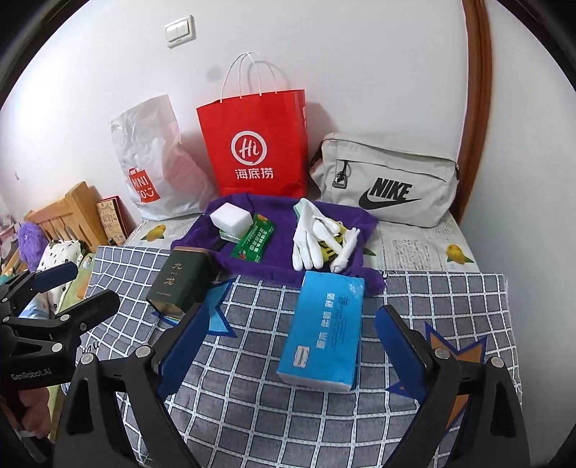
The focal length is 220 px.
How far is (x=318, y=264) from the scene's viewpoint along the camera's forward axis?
0.35 m

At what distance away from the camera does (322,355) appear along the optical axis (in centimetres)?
22.8

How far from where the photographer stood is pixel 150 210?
1.702 ft

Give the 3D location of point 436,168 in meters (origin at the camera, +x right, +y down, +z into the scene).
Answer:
(0.327, -0.175, 0.406)

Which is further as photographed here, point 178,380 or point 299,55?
point 299,55

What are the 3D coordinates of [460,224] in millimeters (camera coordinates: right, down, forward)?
(568, -69, 591)

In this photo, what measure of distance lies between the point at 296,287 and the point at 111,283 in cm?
44.0

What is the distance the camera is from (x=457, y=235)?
1.416 feet

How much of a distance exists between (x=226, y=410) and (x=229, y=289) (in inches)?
8.15

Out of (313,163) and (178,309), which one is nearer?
(178,309)

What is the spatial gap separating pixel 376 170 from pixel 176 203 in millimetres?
481

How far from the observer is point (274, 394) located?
9.48 inches

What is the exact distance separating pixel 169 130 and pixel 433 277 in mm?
624

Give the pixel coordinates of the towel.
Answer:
[273, 259]

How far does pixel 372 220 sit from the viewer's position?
45.7 cm

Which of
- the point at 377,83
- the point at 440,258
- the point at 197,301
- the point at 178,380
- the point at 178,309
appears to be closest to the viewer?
the point at 178,380

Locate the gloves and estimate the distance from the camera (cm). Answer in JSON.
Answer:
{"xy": [317, 237], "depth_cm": 38.0}

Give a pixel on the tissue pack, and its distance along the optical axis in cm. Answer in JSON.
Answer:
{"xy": [324, 324], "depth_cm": 25.6}

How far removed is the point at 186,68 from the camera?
0.41 m

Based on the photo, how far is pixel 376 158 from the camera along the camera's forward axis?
0.43 m
